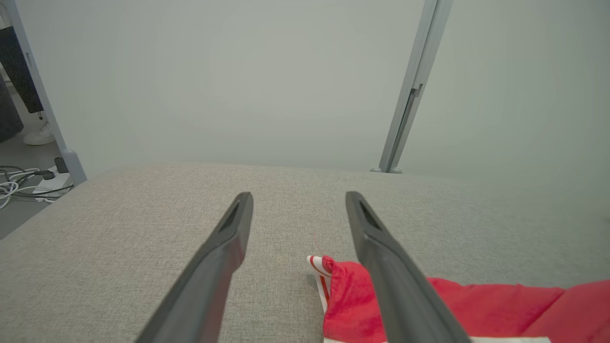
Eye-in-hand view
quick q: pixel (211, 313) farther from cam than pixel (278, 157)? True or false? False.
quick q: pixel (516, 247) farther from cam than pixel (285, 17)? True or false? False.
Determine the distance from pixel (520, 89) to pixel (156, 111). 107.5 cm.
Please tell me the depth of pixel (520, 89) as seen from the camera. 66.6 cm.
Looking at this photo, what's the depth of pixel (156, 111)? 64.9 cm.
